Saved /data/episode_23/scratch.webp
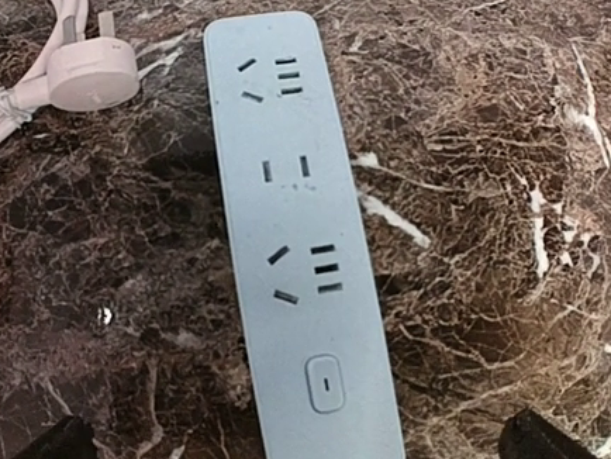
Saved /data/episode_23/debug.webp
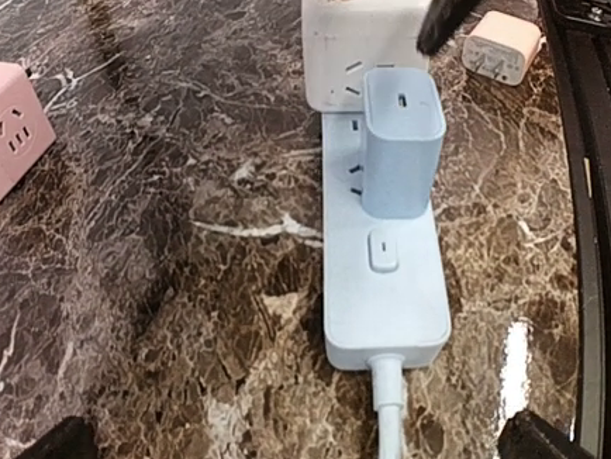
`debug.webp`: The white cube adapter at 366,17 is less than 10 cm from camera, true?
No.
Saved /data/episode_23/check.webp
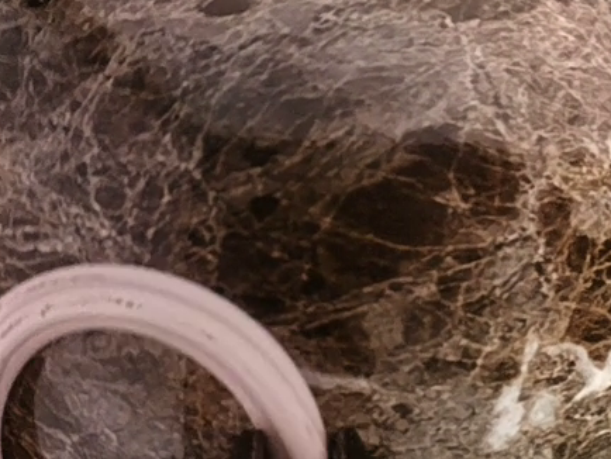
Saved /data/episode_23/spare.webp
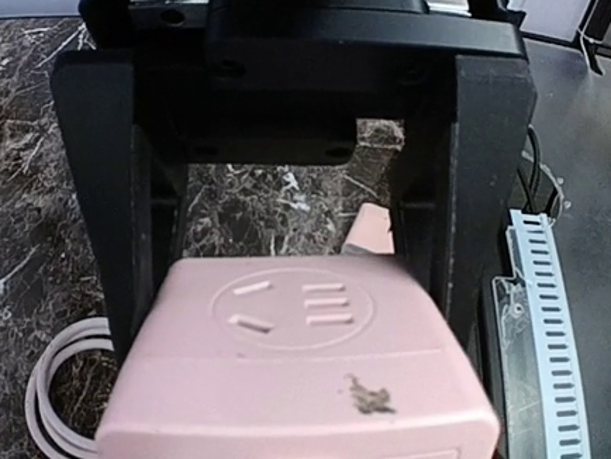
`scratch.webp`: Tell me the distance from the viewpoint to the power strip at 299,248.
Around 15.4 cm.
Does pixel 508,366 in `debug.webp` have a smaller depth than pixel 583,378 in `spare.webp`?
Yes.
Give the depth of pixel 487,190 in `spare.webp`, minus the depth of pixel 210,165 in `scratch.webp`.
-9.0 cm.
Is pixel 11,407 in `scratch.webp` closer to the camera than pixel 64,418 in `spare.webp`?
Yes.
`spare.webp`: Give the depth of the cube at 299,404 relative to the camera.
Around 6.6 cm.
